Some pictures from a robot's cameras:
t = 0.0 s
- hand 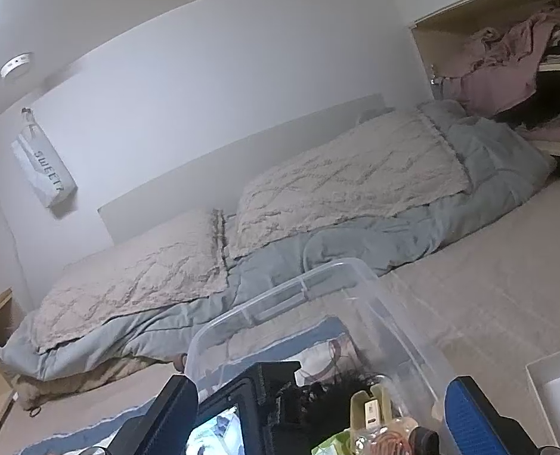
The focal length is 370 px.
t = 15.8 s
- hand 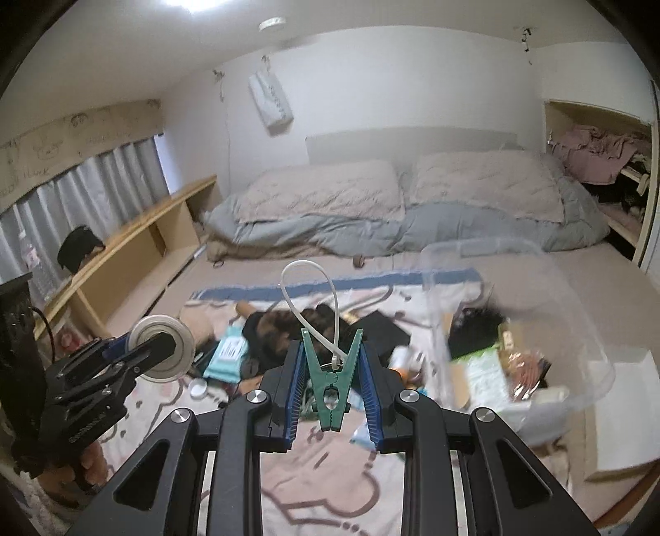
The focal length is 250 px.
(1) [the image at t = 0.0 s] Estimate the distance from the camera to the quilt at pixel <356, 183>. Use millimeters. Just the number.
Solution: 981
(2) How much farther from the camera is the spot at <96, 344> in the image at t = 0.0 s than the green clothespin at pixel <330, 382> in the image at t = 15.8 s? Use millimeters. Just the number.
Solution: 777
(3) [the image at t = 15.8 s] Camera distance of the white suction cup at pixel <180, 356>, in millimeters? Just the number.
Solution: 159
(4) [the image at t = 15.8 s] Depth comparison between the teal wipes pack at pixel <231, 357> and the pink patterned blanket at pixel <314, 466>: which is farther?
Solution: teal wipes pack
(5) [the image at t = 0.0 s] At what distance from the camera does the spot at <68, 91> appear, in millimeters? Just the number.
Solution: 1154
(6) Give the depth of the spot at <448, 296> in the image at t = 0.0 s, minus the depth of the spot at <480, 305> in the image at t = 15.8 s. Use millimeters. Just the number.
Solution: 111
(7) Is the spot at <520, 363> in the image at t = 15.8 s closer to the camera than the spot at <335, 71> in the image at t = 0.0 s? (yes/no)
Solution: yes
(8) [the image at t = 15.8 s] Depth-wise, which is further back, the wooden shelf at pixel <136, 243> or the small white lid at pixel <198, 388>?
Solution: wooden shelf
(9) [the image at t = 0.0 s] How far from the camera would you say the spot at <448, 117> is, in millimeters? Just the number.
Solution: 1071
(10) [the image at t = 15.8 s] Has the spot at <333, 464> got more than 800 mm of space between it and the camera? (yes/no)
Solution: no
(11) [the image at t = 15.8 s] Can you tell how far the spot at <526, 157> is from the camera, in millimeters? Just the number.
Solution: 788
